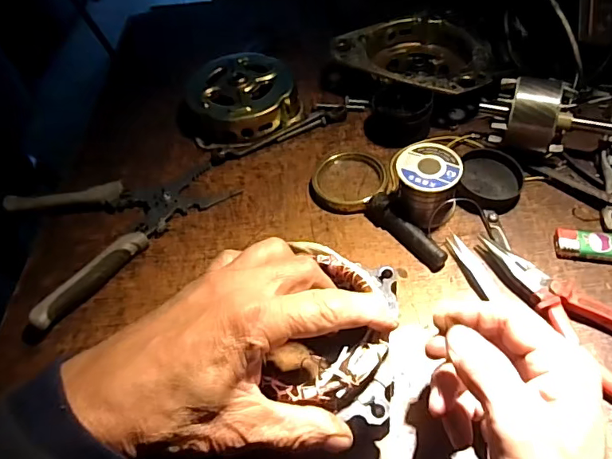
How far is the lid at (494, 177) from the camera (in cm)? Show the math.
Opposite edges: (498, 150), (498, 214)
Actual span ≈ 5.5 cm
Span in pixels = 214 - 150 = 64 px
Focal length ≈ 490 px
Depth = focal length · actual span / span in pixels = 490 · 5.5 / 64 = 42.1 cm
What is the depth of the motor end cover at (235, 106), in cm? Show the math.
Opposite edges: (183, 101), (300, 101)
Actual span ≈ 11.9 cm
Span in pixels = 300 - 183 = 117 px
Depth = focal length · actual span / span in pixels = 490 · 11.9 / 117 = 49.8 cm
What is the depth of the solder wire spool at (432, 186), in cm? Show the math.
Opposite edges: (428, 141), (428, 232)
Actual span ≈ 7.5 cm
Span in pixels = 232 - 141 = 91 px
Depth = focal length · actual span / span in pixels = 490 · 7.5 / 91 = 40.4 cm
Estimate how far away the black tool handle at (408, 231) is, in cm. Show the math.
Opposite edges: (369, 199), (441, 269)
Actual span ≈ 8.2 cm
Span in pixels = √((441 - 369)² + (269 - 199)²) = 100 px
Depth = focal length · actual span / span in pixels = 490 · 8.2 / 100 = 40.2 cm
